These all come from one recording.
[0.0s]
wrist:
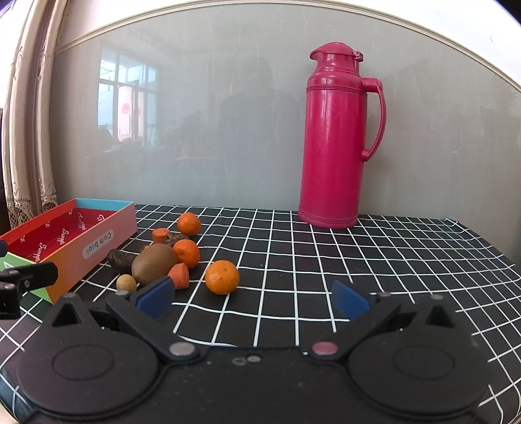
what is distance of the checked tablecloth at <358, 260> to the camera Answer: ~34.6 centimeters
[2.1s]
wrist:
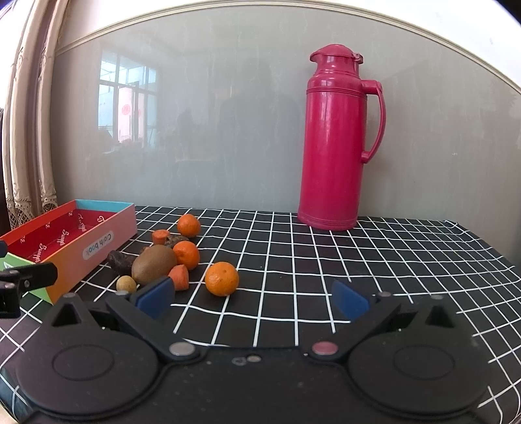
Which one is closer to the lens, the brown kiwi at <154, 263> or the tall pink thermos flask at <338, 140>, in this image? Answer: The brown kiwi
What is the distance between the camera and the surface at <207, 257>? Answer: ~34.9 centimeters
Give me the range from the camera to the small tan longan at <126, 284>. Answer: ~23.7 centimeters
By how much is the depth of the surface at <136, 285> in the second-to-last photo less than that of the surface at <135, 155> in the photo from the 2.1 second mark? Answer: 32.9 centimeters
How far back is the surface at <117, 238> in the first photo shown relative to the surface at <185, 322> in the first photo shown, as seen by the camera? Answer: ~13.1 centimeters
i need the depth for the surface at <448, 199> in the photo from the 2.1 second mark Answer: ~52.8 centimeters
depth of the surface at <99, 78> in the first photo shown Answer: ~50.2 centimeters
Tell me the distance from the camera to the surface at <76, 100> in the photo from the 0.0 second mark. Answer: ~52.6 centimeters
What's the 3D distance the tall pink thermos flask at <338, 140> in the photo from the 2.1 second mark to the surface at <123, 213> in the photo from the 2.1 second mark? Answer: ~40.2 centimeters
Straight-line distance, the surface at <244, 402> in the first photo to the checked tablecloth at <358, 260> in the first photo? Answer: ~34.8 centimeters
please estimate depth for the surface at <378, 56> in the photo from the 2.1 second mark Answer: ~43.7 centimeters
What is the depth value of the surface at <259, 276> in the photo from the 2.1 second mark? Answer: ~31.1 centimeters
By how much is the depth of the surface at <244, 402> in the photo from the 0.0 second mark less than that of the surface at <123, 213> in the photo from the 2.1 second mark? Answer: 32.5 centimeters
